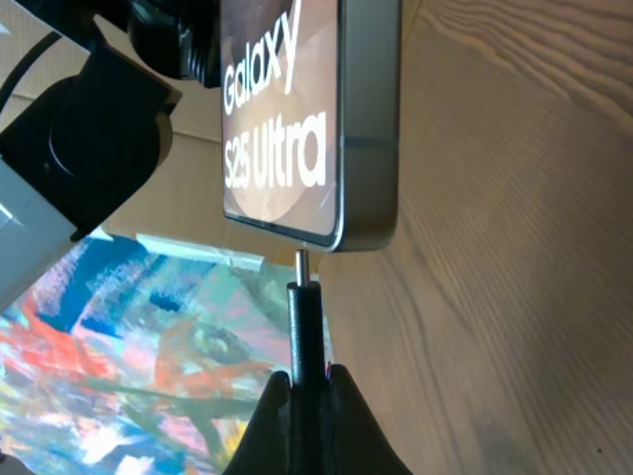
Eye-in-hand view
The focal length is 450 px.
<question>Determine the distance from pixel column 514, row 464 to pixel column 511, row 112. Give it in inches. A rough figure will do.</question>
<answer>approximately 10 in</answer>
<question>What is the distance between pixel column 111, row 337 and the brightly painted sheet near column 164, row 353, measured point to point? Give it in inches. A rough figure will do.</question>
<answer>approximately 5 in</answer>
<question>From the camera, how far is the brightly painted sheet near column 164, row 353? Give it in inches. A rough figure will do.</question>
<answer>approximately 38 in</answer>
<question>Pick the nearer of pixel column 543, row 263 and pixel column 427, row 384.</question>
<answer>pixel column 543, row 263</answer>
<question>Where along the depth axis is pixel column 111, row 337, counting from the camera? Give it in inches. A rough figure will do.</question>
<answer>approximately 37 in</answer>
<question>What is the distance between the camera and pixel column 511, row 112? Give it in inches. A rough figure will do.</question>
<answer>approximately 15 in</answer>
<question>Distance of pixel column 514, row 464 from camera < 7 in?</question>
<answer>no</answer>
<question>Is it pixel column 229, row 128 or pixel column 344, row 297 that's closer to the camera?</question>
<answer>pixel column 229, row 128</answer>
